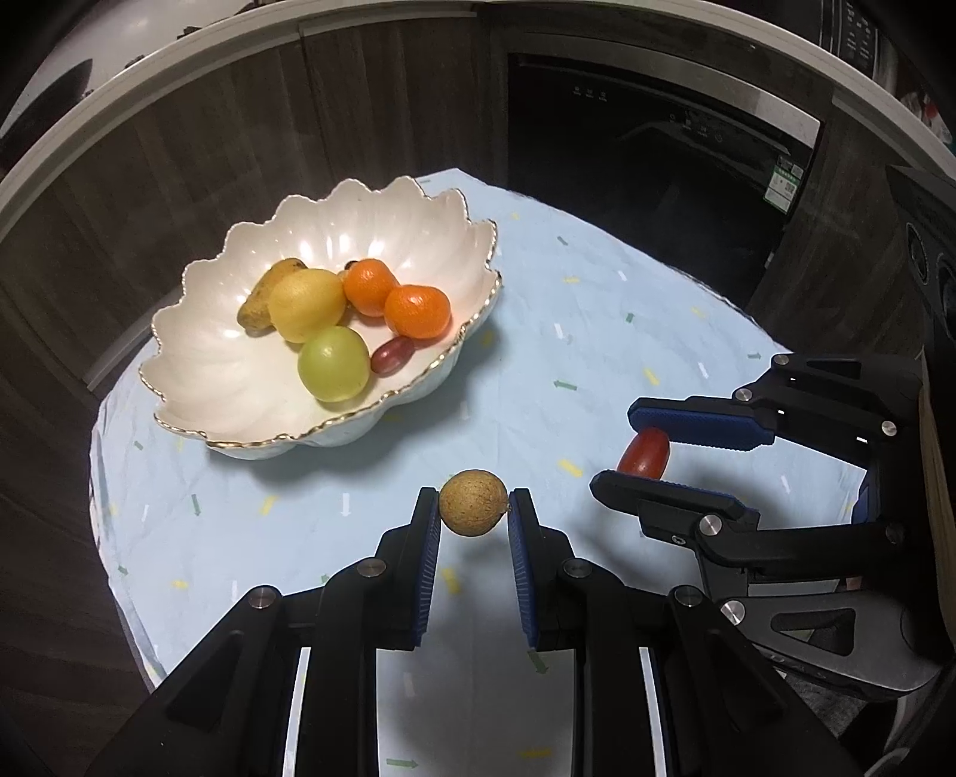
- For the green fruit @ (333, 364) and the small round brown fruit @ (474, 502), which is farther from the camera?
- The green fruit
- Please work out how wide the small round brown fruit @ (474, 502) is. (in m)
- 0.022 m
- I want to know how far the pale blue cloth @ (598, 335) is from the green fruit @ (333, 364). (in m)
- 0.189 m
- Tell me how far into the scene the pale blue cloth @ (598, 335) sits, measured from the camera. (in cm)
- 26.4 cm
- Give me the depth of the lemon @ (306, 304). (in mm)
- 231 mm
